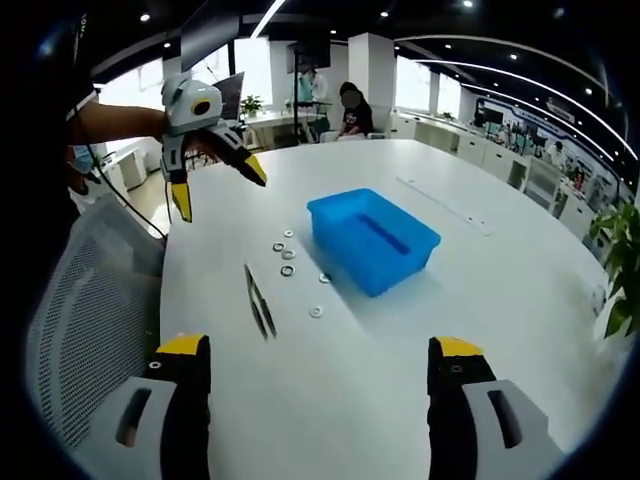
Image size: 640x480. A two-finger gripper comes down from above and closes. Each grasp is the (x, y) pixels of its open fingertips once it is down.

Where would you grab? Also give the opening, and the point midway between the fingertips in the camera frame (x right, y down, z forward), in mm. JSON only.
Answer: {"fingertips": [[393, 258], [396, 300]], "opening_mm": 66, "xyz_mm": [86, 40, 238]}

